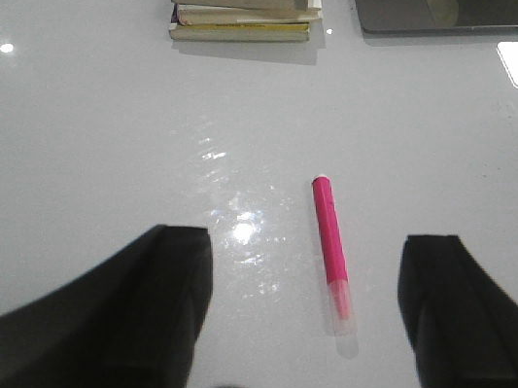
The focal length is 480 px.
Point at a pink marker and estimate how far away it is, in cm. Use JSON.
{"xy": [344, 323], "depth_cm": 33.9}
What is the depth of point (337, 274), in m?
0.35
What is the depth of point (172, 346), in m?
0.08
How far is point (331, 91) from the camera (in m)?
0.49
